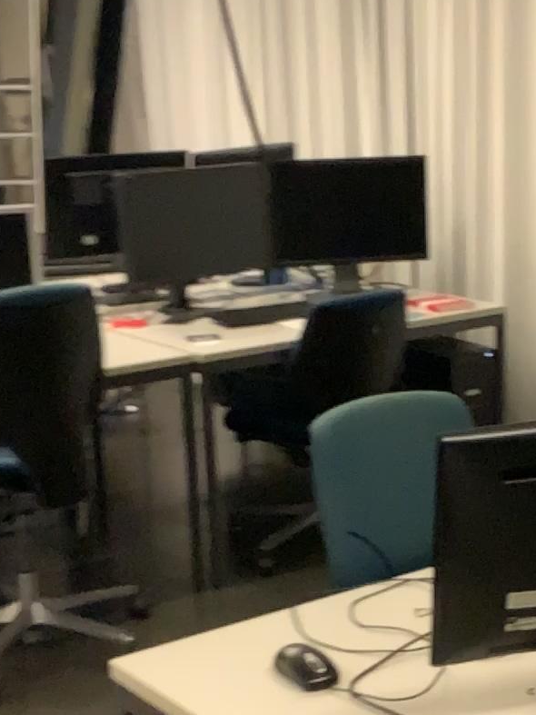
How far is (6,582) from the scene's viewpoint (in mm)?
4479

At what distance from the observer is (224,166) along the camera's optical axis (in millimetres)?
5057

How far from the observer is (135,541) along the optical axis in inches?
175

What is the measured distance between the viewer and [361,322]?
181 inches

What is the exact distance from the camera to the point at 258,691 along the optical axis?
1919 mm

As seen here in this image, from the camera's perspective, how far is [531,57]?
190 inches

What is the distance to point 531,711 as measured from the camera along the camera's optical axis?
71.0 inches

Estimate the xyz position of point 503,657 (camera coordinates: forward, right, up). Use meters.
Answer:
(1.91, 0.31, -0.40)

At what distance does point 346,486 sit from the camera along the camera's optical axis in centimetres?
261

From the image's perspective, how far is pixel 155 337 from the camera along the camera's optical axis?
442 cm
